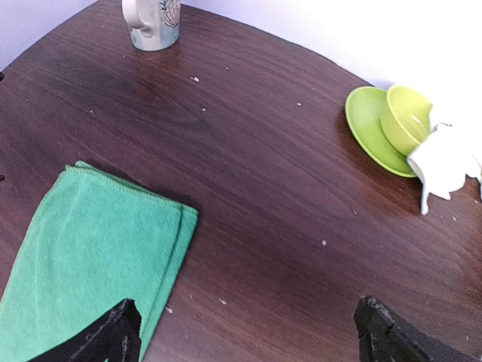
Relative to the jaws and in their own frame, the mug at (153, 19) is 12.3 cm left, 16.9 cm up and 27.4 cm forward.
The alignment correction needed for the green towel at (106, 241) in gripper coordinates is 12.4 cm left and 4.3 cm down.
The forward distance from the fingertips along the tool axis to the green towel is 9.7 cm.
